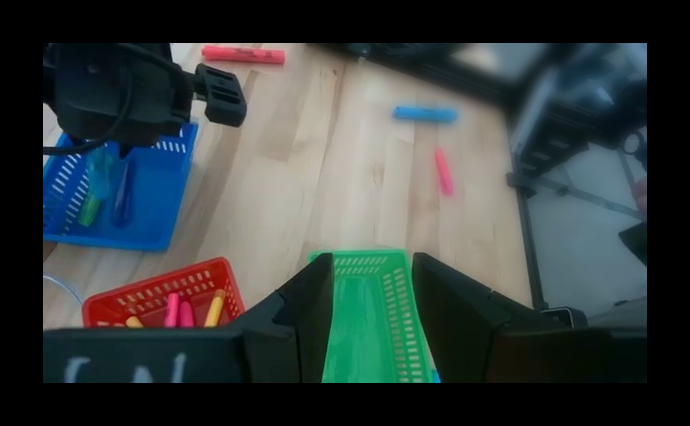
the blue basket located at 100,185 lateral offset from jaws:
273mm to the left
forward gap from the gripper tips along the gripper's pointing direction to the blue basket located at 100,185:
214mm
